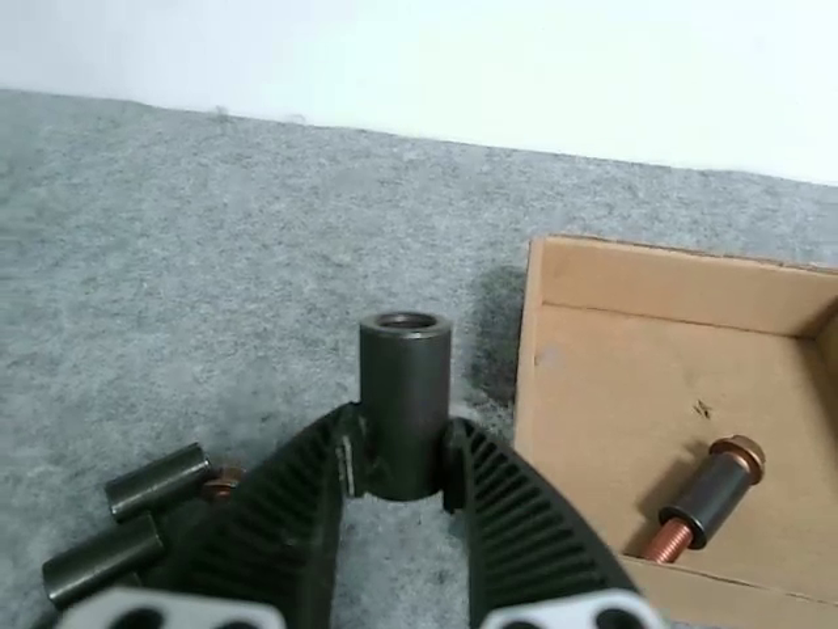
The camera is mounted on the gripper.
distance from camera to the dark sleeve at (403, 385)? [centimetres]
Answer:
Around 11.9 centimetres.
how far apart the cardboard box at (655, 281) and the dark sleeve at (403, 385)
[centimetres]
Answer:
Around 20.8 centimetres.
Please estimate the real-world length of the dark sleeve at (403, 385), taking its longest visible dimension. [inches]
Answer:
Around 1.6 inches.
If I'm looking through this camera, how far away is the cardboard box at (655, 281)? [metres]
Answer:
Around 0.290 metres.
